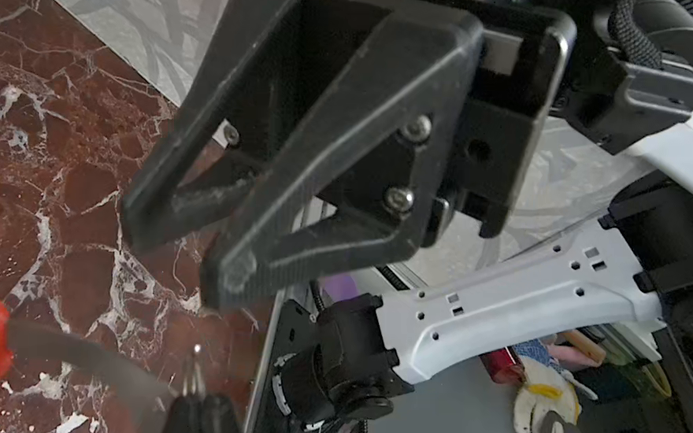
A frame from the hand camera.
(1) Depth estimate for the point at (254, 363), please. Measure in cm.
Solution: roughly 59.0 centimetres
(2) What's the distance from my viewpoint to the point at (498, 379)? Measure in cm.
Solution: roughly 92.8 centimetres
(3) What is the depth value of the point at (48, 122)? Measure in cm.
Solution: roughly 51.4 centimetres
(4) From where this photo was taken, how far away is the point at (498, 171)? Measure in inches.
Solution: roughly 6.3 inches
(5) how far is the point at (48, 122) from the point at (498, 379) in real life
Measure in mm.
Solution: roughly 739 millimetres
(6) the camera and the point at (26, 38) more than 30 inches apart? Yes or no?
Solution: no
